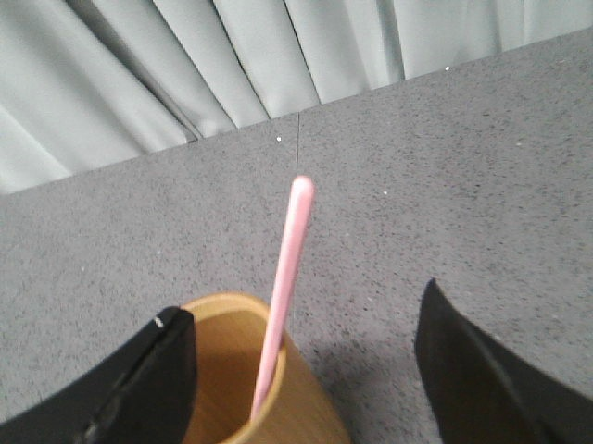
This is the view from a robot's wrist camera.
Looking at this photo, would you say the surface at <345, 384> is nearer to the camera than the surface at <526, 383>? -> No.
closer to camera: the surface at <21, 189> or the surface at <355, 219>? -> surface at <355, 219>
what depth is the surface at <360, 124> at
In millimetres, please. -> 527
